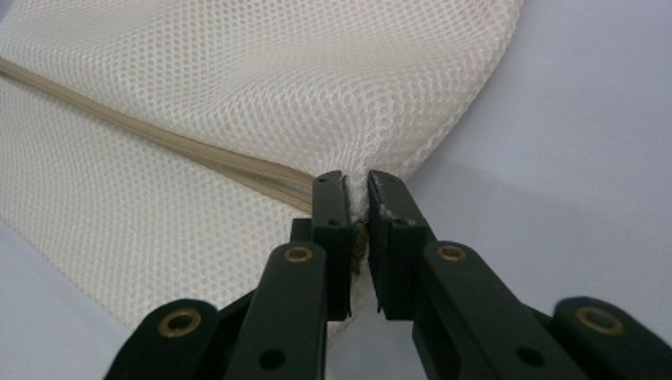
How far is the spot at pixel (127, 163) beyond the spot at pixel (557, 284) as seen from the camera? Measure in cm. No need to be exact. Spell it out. Six centimetres
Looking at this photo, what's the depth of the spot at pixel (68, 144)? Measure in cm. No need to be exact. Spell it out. Nineteen centimetres
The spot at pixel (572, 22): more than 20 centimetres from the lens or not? Nope
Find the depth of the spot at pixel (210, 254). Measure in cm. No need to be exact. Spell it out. Fourteen centimetres
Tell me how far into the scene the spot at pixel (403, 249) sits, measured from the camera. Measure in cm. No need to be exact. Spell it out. Eight centimetres
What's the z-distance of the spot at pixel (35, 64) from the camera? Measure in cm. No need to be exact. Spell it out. Twenty centimetres
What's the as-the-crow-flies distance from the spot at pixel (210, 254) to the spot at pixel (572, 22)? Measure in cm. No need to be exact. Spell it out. Seventeen centimetres
